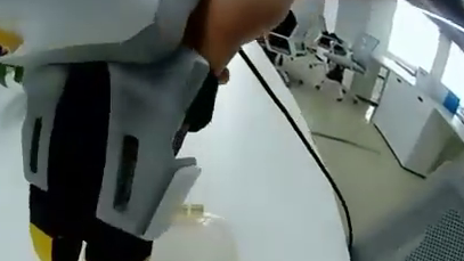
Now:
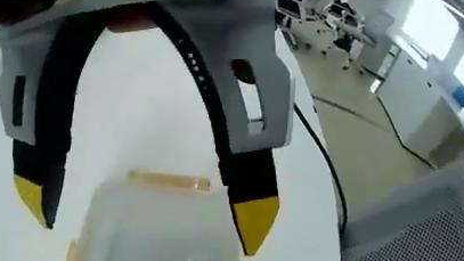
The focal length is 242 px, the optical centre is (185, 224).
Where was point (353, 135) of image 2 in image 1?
[354, 164]
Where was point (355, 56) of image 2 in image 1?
[347, 86]
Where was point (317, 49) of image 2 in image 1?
[310, 84]
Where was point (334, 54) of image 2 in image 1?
[327, 87]
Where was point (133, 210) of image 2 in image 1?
hidden
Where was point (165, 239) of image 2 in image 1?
out of view
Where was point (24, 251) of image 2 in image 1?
out of view
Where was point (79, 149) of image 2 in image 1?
hidden
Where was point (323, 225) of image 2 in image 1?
[332, 249]
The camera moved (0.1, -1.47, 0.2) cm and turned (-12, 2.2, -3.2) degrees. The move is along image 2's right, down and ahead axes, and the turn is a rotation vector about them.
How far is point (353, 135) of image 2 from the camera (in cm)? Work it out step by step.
Match in image 1: (354, 164)
Lens distortion: too large to triangulate
Depth ≈ 148.0 cm
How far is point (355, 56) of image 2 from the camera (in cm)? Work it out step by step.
Match in image 1: (347, 86)
Lens distortion: too large to triangulate
Depth ≈ 194.9 cm
